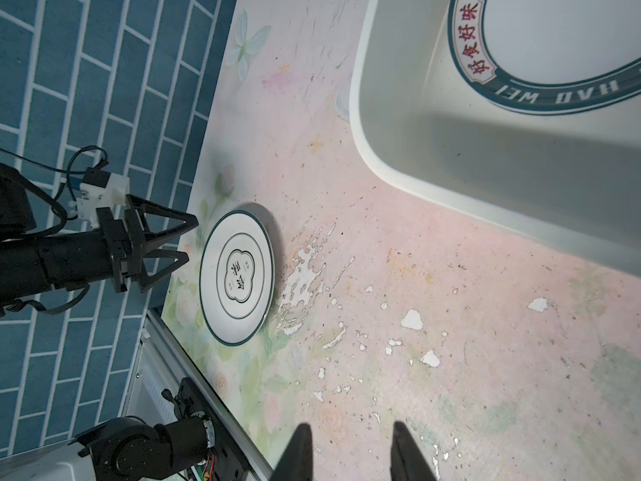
tool-frame move to the teal lettered plate near (598, 45) = 16.2 centimeters right, then 12.3 centimeters up, then 16.3 centimeters forward.
the cloud-emblem plate near (236, 277) horizontal offset from tool tip = 15.7 centimeters left.
fingertip plane to the cloud-emblem plate near (236, 277) = 31.1 centimeters.
